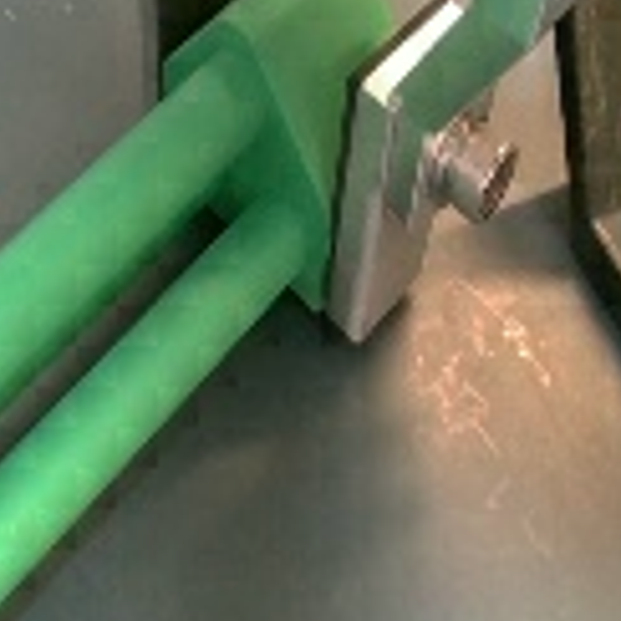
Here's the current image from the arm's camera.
* **the spot at pixel x=369, y=48 observed depth:** 140 millimeters
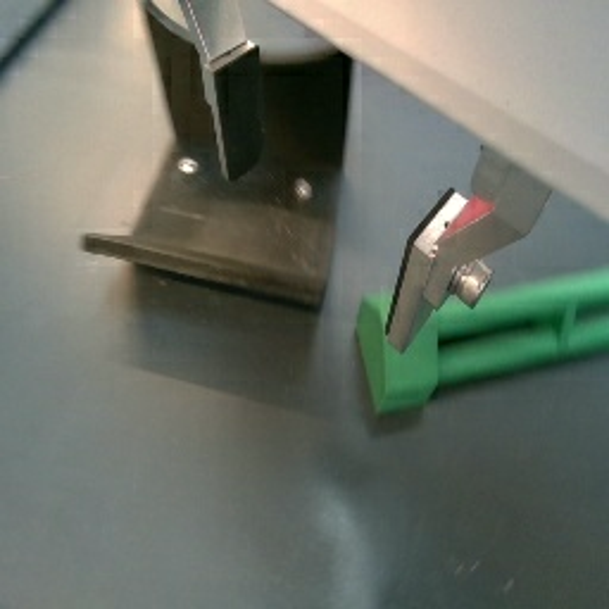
* **the spot at pixel x=305, y=365 observed depth:** 193 millimeters
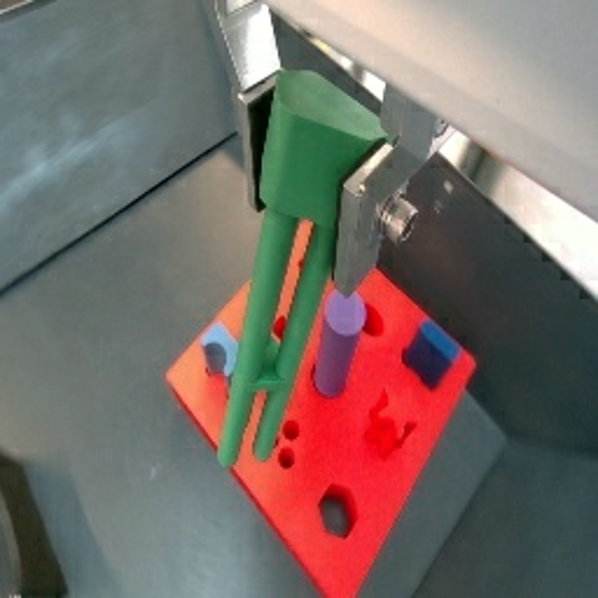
* **the spot at pixel x=398, y=545 observed depth:** 356 millimeters
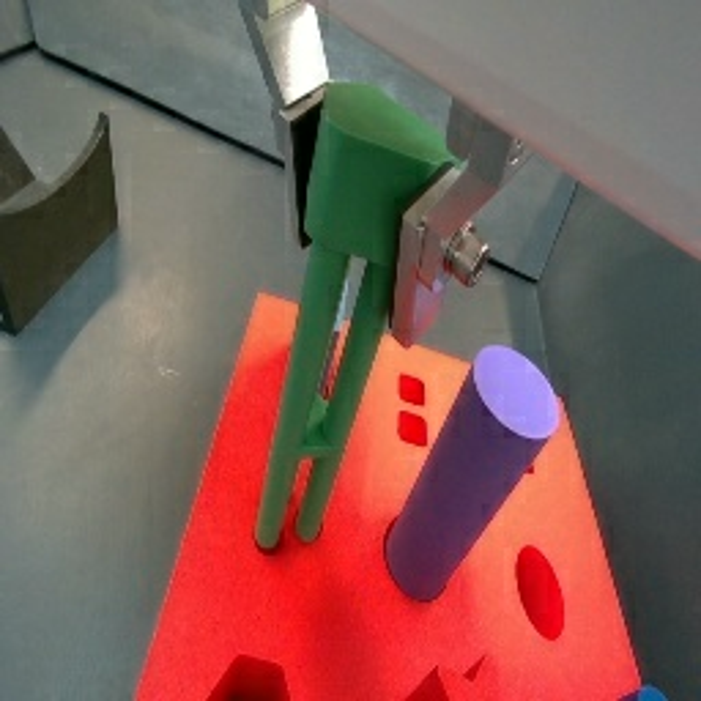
* **the spot at pixel x=132, y=343 observed depth:** 309 millimeters
